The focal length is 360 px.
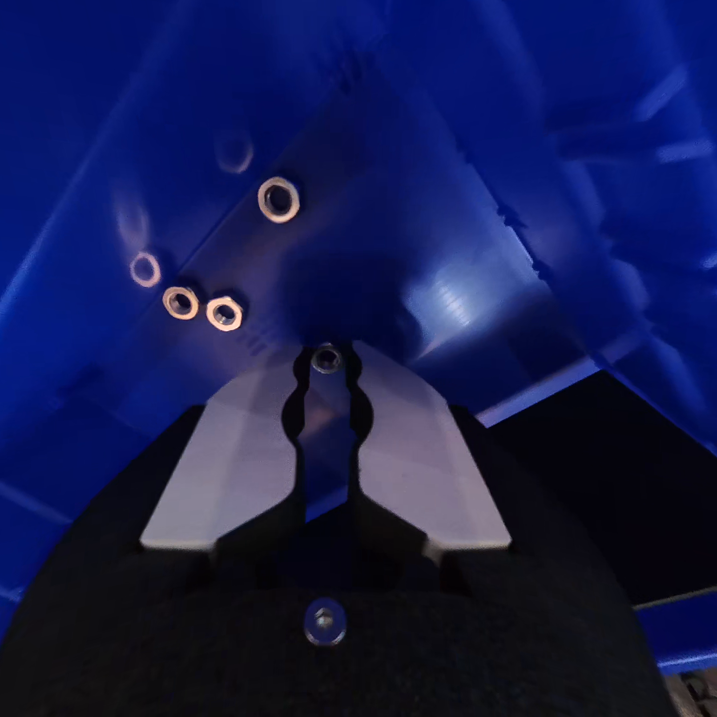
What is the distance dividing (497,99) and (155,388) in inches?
6.31

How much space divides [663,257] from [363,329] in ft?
0.302

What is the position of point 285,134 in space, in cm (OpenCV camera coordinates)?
(-2.2, -6.4, 10.5)

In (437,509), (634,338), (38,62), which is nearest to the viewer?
(38,62)

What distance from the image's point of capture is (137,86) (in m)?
0.052

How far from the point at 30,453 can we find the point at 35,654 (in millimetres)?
121

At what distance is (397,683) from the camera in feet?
0.139

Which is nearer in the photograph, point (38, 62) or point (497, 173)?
point (38, 62)

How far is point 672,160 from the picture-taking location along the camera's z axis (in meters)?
0.050

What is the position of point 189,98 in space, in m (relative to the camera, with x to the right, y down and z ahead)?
(-0.030, -0.046, 0.063)

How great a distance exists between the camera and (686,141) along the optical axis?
0.047m

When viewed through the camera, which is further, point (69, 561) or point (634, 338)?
point (634, 338)

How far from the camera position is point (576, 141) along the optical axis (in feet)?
0.209

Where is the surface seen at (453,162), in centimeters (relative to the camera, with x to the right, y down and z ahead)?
(2.8, -5.9, 11.4)

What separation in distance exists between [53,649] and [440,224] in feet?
0.438

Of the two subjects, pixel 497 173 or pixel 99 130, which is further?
pixel 497 173

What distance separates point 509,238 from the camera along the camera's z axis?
0.412ft

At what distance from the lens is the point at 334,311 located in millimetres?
139

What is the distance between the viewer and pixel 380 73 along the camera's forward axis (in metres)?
0.102

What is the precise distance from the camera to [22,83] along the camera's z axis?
40mm

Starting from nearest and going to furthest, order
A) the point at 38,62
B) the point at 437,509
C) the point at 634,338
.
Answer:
the point at 38,62, the point at 437,509, the point at 634,338

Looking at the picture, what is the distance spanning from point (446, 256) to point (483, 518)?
89mm

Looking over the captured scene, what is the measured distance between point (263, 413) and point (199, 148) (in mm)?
63
